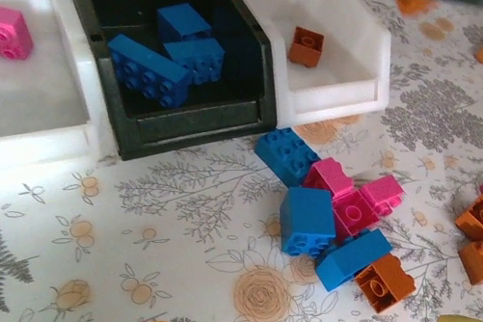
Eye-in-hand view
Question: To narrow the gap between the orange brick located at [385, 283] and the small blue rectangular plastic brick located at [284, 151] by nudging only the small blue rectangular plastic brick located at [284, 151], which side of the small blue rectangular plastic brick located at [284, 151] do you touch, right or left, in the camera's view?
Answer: Left

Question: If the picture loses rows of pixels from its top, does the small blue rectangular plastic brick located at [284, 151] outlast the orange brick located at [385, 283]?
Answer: No

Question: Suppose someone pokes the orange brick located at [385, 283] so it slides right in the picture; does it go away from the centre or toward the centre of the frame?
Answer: Away from the centre

